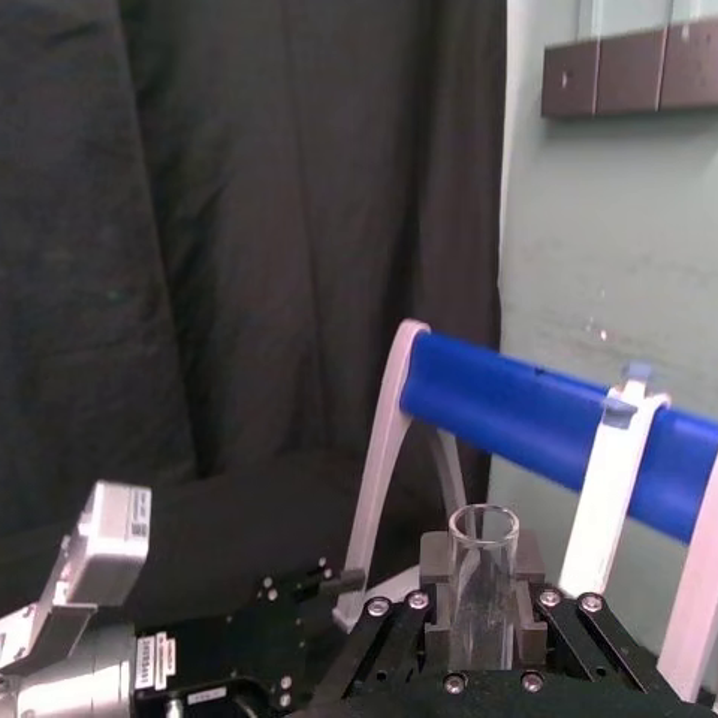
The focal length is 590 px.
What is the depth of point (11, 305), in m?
0.59
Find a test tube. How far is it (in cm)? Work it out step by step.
Position in the image: (486, 606)
Endpoints: (450, 587), (513, 587)
Size in pixels = 513 − 450 = 63 px
Actual size ≈ 1.5 cm
Depth = focal length × actual size ÷ size in pixels = 590 × 1.5 ÷ 63 = 14.0 cm
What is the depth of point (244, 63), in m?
0.67
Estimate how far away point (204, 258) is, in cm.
72.3
